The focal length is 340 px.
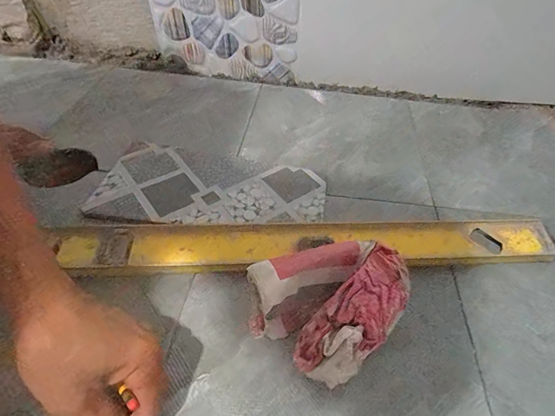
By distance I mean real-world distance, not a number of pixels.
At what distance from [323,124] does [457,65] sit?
0.292m

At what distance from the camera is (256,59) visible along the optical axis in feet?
2.393

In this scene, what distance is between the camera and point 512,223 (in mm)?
411

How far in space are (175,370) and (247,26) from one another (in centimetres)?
63.3

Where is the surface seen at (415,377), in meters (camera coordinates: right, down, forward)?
(0.130, 0.160, 0.305)

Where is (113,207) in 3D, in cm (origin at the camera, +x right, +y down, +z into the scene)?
(-20.1, -0.1, 44.1)

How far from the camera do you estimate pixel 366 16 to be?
0.598m

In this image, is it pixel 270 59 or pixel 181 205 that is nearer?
pixel 181 205

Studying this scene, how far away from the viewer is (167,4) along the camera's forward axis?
0.681m

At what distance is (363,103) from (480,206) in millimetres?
314

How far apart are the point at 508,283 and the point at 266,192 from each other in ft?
1.051

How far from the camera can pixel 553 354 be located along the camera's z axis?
31.8cm

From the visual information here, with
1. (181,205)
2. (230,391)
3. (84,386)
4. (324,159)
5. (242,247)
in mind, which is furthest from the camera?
(324,159)

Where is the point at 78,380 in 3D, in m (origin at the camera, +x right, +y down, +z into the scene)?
(-0.126, 0.111, 0.230)

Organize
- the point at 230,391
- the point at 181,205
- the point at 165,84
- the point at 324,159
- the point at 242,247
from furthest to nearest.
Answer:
the point at 165,84 > the point at 324,159 > the point at 181,205 > the point at 242,247 > the point at 230,391

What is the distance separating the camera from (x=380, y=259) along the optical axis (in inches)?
11.62

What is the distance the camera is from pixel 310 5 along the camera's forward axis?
706 mm

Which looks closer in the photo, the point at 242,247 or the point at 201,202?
the point at 242,247

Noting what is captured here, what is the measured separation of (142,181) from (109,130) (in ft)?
0.451

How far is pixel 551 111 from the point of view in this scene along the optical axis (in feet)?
2.287

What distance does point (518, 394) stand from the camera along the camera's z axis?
0.293 meters

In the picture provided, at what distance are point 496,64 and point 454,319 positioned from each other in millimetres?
423

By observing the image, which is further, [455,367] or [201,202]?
[201,202]
